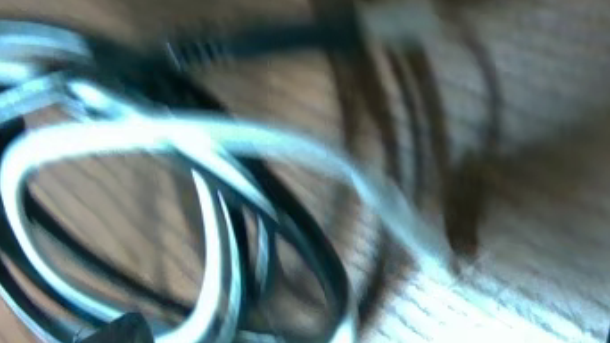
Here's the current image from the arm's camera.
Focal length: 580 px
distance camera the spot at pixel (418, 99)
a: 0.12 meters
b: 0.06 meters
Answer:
a
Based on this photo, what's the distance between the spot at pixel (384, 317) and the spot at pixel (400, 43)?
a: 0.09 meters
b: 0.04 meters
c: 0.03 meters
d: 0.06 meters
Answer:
d
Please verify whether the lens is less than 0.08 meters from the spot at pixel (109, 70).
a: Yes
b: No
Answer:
b
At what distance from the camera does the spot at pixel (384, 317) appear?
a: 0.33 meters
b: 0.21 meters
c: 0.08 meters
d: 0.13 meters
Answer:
d
